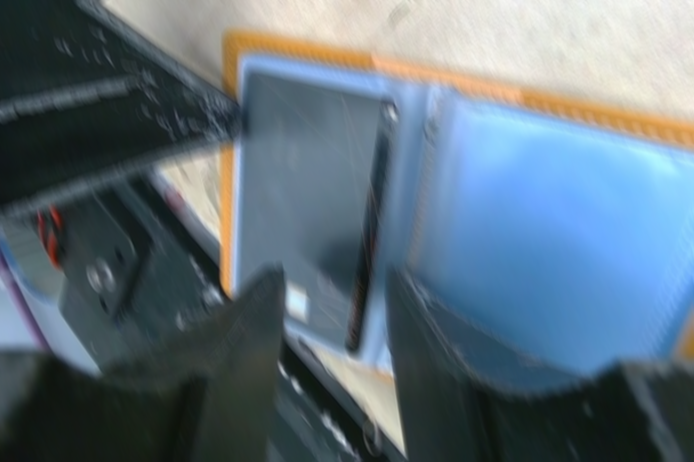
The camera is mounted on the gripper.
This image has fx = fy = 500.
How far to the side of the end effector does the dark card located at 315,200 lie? 0.6 cm to the left.
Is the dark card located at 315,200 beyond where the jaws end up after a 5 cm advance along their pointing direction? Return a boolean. False
